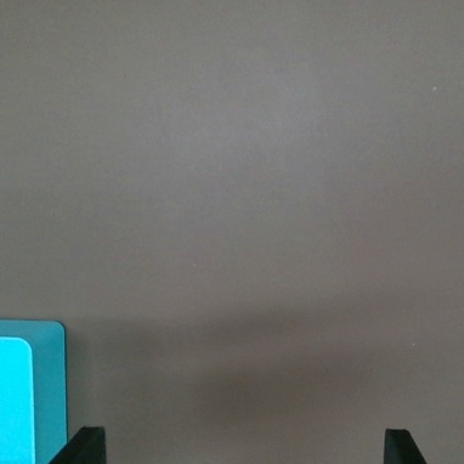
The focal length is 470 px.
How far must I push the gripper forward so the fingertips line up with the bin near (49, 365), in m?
0.316
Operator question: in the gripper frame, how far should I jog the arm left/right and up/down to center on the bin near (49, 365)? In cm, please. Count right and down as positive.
(-22.7, 7.6)
